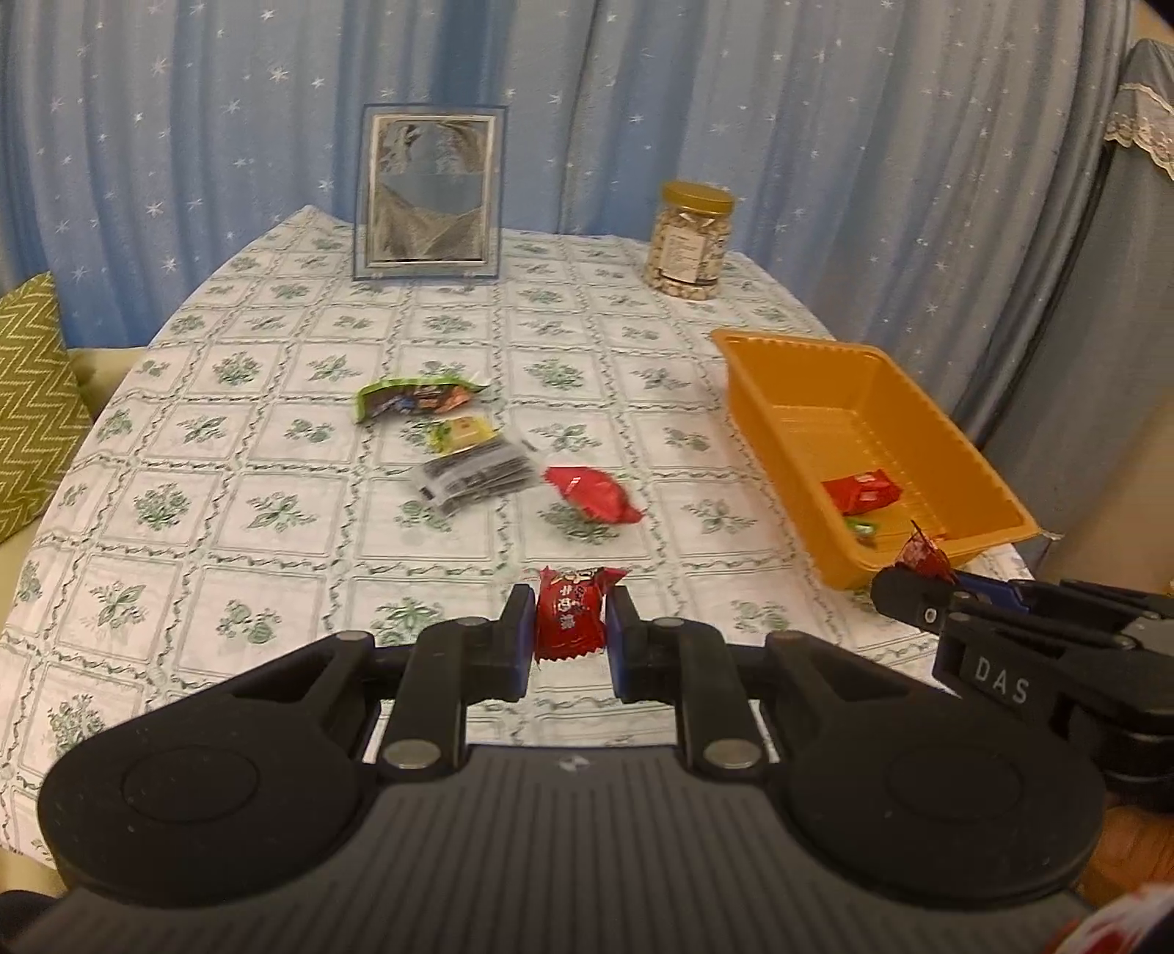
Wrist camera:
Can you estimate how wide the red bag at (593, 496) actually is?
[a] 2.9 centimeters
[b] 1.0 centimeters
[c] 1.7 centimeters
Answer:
[a]
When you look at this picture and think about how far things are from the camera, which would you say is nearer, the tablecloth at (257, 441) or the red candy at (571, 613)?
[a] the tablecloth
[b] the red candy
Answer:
[b]
